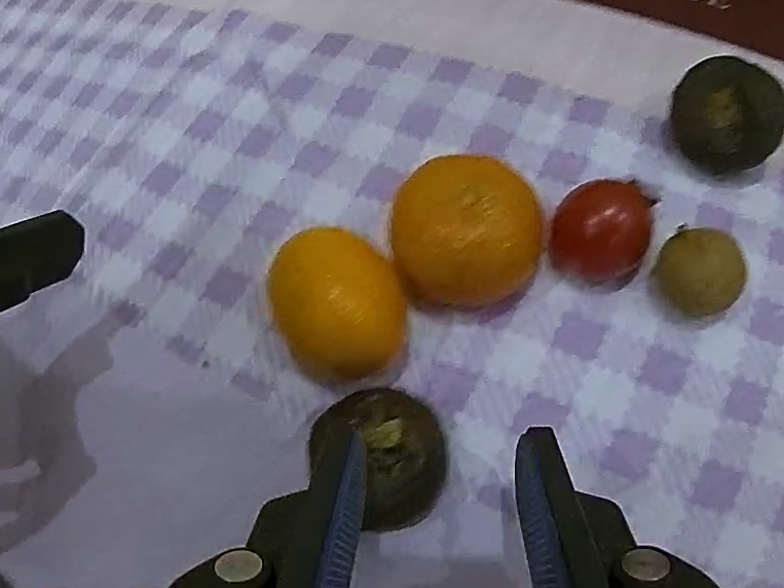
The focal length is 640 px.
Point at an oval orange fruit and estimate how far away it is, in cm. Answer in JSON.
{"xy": [468, 222], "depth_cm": 15.9}
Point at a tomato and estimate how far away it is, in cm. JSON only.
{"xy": [604, 222], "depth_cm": 16.5}
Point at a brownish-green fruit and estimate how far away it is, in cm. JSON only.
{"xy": [701, 268], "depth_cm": 15.8}
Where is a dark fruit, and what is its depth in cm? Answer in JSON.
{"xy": [730, 111], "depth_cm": 17.7}
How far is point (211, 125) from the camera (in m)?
0.22
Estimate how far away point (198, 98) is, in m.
0.23
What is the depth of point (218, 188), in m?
0.21
